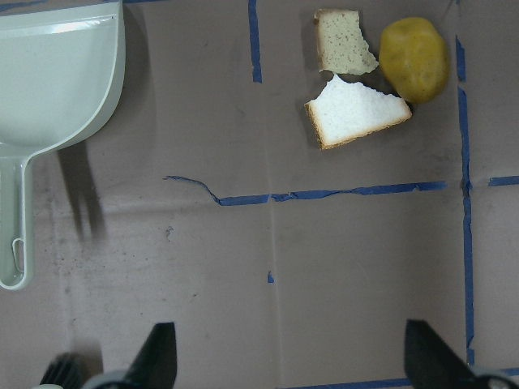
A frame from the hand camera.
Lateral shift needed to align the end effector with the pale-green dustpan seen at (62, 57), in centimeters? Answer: Looks like 23.8 cm to the left.
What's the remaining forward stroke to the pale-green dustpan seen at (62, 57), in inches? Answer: Around 11.3 in to go.
